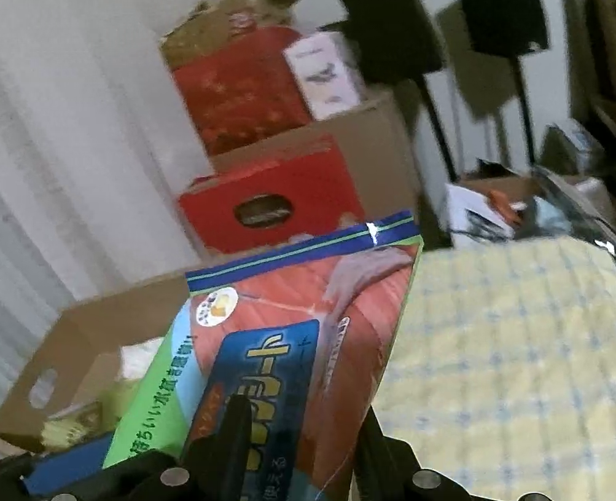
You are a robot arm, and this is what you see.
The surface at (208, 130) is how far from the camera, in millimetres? about 726 mm
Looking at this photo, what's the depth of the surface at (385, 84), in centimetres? about 74.2 cm
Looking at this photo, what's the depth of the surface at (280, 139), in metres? about 0.698 m
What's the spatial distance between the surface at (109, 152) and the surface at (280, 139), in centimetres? about 31.4 cm
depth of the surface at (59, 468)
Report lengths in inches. about 4.4 in
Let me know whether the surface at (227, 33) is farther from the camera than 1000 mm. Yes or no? no
